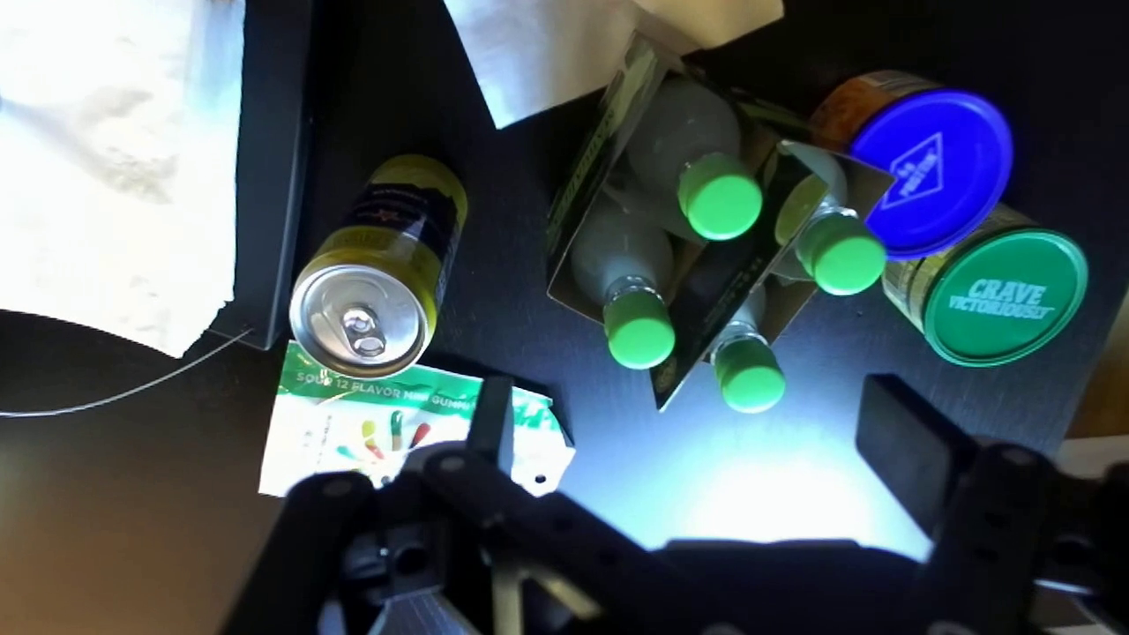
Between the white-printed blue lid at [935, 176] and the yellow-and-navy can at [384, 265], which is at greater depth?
The white-printed blue lid, by depth.
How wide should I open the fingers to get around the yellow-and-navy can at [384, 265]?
Somewhere near 5.2 centimeters.
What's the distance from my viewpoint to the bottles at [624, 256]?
That's 28.1 centimeters.
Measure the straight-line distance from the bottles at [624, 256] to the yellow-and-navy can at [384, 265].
Close to 10.1 centimeters.
